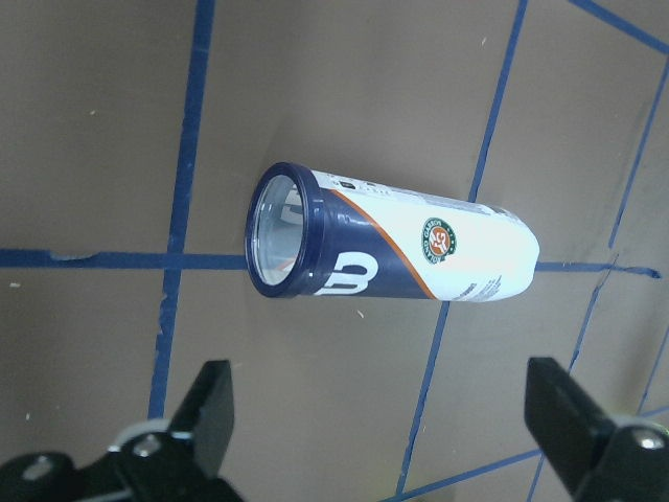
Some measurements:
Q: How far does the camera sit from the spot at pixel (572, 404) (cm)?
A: Relative to the camera, the spot at pixel (572, 404) sits at a depth of 11.5 centimeters.
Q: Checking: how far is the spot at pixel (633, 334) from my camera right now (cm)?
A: From the lens, the spot at pixel (633, 334) is about 65.6 centimeters away.
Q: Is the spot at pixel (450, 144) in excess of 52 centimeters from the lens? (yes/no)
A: No.
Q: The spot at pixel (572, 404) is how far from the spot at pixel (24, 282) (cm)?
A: Measured in 3D, the distance from the spot at pixel (24, 282) to the spot at pixel (572, 404) is 26.0 centimeters.
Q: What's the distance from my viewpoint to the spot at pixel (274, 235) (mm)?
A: The spot at pixel (274, 235) appears at a camera distance of 299 millimeters.
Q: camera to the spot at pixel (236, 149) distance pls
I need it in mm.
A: The range from the camera to the spot at pixel (236, 149) is 293 millimeters.
